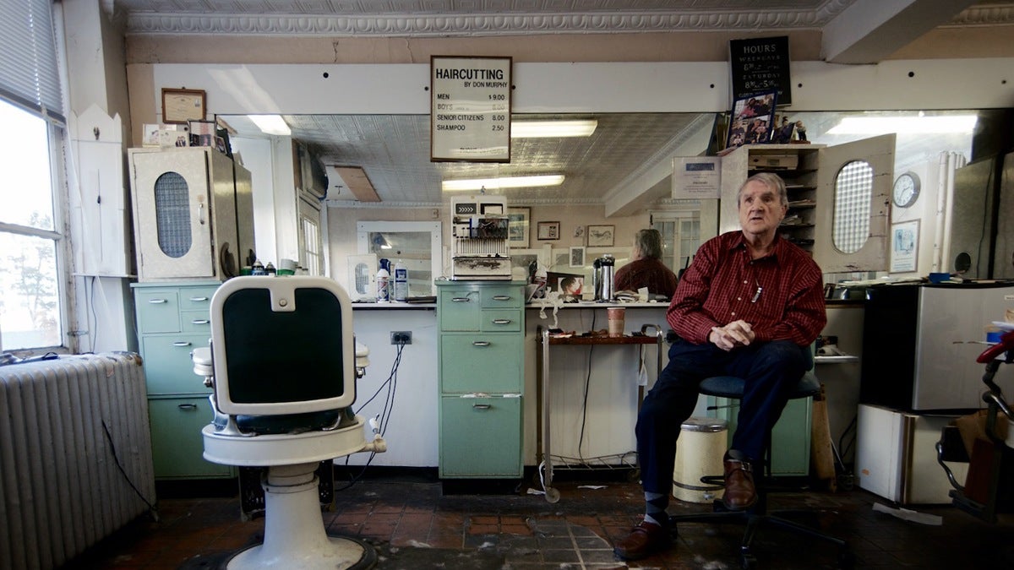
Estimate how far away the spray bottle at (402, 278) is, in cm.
263.7
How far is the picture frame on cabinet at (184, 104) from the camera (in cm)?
252.9
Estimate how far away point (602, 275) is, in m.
2.660
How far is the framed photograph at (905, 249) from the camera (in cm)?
305.9
